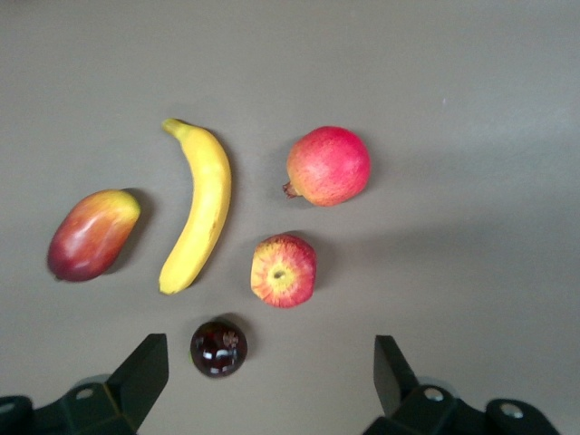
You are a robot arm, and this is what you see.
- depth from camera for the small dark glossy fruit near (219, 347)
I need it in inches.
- 14 inches.
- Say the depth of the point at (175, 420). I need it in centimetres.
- 43 centimetres.
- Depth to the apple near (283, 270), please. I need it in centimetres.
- 33 centimetres.
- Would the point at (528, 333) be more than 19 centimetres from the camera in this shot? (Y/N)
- Y.
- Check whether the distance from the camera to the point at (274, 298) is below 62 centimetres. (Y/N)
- Y.
